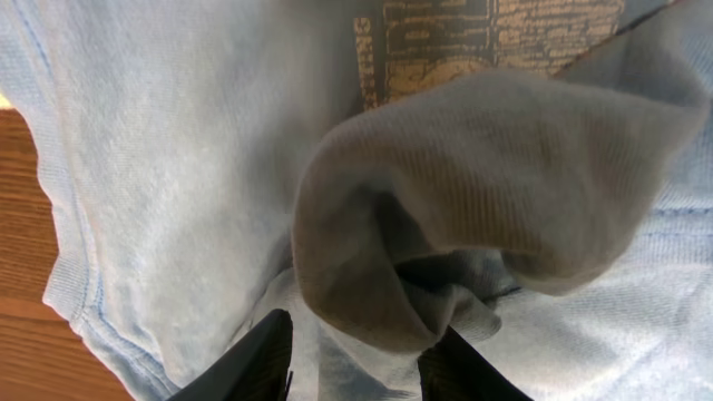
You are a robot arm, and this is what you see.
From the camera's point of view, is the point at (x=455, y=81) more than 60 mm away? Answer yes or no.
Yes.

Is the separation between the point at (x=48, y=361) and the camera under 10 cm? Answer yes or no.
No.

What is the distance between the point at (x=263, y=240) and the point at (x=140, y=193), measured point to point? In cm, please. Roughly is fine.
Approx. 5 cm.

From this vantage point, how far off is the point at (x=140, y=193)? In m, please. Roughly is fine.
Approx. 0.13 m.

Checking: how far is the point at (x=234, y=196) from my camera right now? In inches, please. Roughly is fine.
Approx. 5 in.

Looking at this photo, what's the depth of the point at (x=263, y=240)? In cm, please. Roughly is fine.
Approx. 13 cm.

